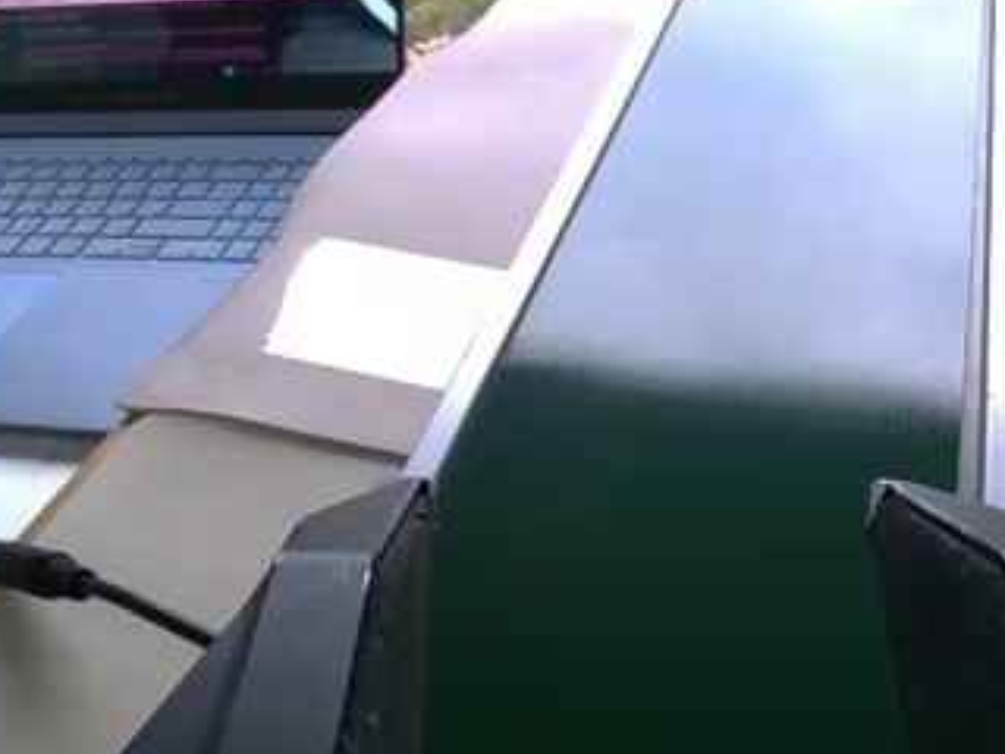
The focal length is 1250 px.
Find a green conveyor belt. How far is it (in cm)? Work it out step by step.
Location: (736, 362)
Opposite edges: (462, 419), (960, 457)
Apparent span = √((960 - 462)² + (457 - 419)²) = 499 px
True span ≈ 7.3 cm
Depth = focal length × true span / apparent span = 1250 × 7.3 / 499 = 18.3 cm
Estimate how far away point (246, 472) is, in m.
0.30
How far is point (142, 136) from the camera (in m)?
0.60
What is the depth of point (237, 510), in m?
0.29
